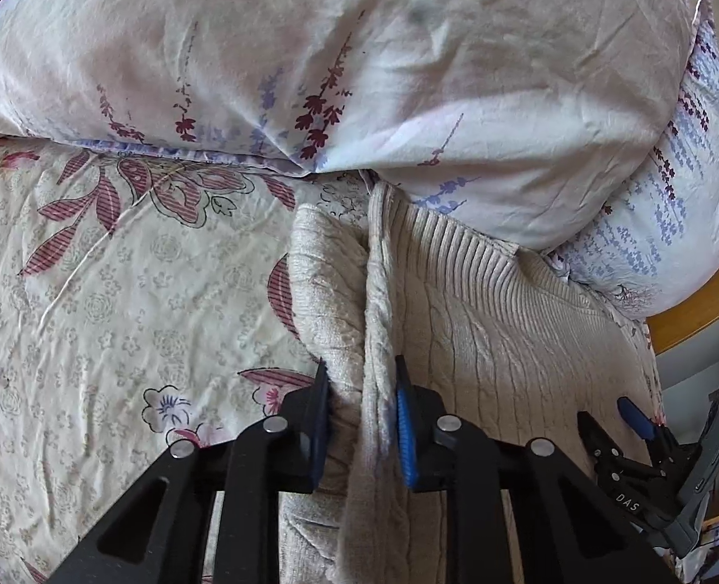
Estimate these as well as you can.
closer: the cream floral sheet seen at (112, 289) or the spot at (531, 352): the cream floral sheet seen at (112, 289)
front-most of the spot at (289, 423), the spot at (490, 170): the spot at (289, 423)
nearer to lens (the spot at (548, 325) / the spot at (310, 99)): the spot at (310, 99)
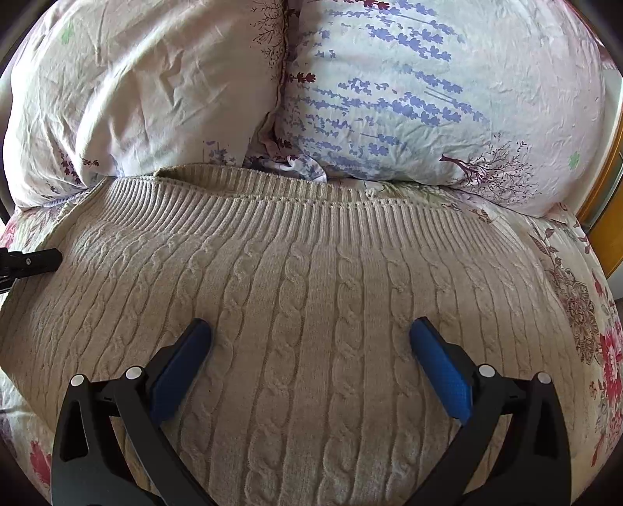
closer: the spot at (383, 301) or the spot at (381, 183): the spot at (383, 301)
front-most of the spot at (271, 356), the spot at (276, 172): the spot at (271, 356)
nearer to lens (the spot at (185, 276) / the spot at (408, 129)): the spot at (185, 276)
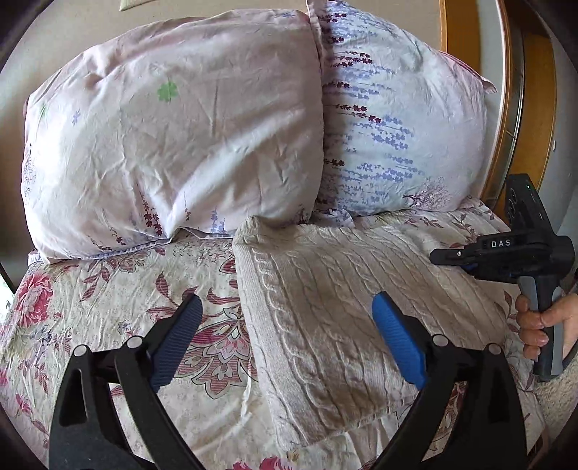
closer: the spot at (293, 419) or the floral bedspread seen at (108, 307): the spot at (293, 419)
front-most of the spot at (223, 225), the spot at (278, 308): the spot at (278, 308)
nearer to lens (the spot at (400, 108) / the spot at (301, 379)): the spot at (301, 379)
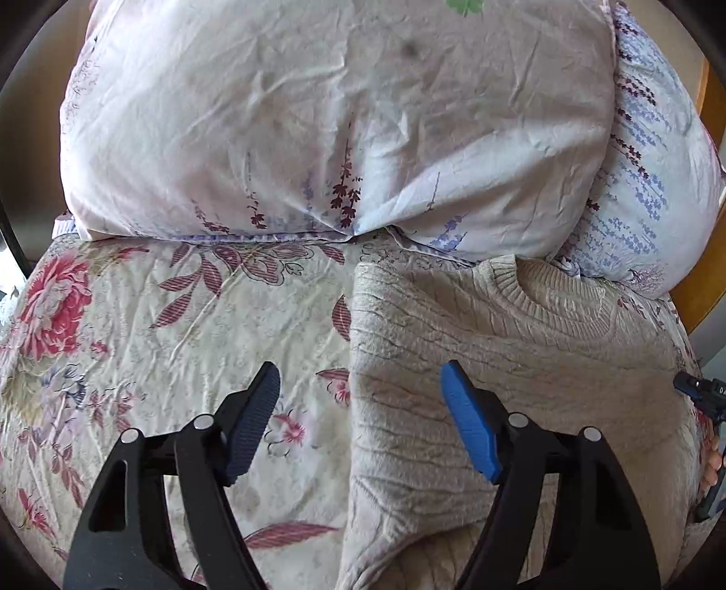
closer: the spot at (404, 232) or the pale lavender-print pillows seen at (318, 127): the pale lavender-print pillows seen at (318, 127)
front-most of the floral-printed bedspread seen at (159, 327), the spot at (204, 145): the spot at (204, 145)
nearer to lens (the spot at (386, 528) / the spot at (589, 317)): the spot at (386, 528)
